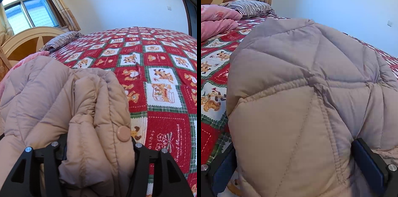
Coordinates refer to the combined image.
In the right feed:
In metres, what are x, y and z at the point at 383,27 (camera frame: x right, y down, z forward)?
(1.434, -1.224, 1.641)

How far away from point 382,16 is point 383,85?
7.754ft

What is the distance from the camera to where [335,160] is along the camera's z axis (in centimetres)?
8.2

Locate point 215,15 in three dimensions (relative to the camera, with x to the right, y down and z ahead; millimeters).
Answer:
(-370, -373, 401)

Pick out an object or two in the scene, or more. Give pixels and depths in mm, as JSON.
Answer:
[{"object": "beige quilted puffer jacket", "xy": [308, 116], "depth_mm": 85}]

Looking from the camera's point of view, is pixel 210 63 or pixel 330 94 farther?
pixel 210 63

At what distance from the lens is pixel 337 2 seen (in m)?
1.58

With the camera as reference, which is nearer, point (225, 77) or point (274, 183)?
point (274, 183)

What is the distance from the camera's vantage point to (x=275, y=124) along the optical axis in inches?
3.14

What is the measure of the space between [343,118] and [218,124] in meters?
0.16

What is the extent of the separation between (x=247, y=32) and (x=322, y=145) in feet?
2.00

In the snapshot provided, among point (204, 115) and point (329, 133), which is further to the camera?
point (204, 115)

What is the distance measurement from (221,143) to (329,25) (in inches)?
86.20

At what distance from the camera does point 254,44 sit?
108mm

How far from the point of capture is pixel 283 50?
0.337ft

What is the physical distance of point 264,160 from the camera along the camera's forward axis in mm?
72

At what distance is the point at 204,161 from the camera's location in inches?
4.29

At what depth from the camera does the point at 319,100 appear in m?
0.09
